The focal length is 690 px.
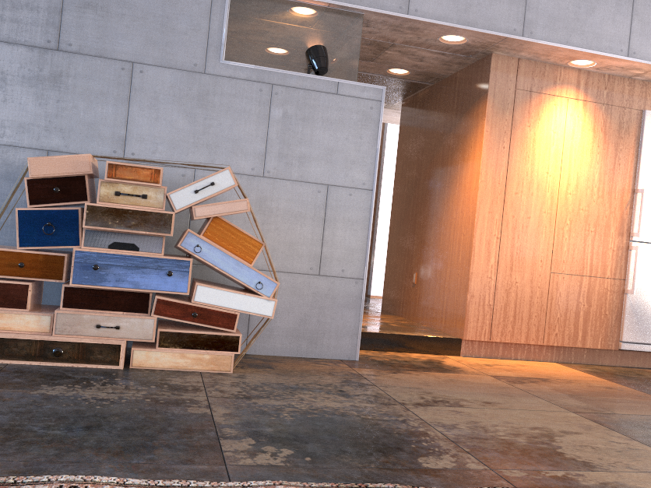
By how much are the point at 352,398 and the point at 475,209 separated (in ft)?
8.95

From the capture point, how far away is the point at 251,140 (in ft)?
16.9

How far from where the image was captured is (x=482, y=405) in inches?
163

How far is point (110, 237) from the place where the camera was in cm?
426

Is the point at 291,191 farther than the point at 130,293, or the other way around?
the point at 291,191

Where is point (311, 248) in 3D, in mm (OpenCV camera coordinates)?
(-109, 36, 5257)

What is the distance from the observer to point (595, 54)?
583cm

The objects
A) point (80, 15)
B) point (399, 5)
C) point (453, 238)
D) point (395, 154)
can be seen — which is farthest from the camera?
point (395, 154)

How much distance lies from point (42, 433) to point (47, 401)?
0.54 metres

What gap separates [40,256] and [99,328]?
559mm

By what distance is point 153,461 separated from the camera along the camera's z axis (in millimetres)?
2564

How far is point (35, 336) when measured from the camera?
4.06m

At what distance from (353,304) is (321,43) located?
2.04 metres

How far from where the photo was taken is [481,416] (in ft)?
12.5

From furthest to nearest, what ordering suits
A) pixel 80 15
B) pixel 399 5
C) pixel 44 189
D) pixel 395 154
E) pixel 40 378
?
pixel 395 154 > pixel 399 5 > pixel 80 15 > pixel 44 189 > pixel 40 378

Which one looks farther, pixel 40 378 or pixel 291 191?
pixel 291 191

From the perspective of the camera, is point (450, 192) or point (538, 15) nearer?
point (538, 15)

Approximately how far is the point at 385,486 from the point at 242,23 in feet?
12.6

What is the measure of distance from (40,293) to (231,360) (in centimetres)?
135

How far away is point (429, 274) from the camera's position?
7.00 m

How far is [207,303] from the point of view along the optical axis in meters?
4.36

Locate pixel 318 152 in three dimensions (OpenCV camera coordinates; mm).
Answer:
(-56, -693, 5259)

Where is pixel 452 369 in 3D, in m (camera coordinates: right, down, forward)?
(1.00, 0.98, 5.38)
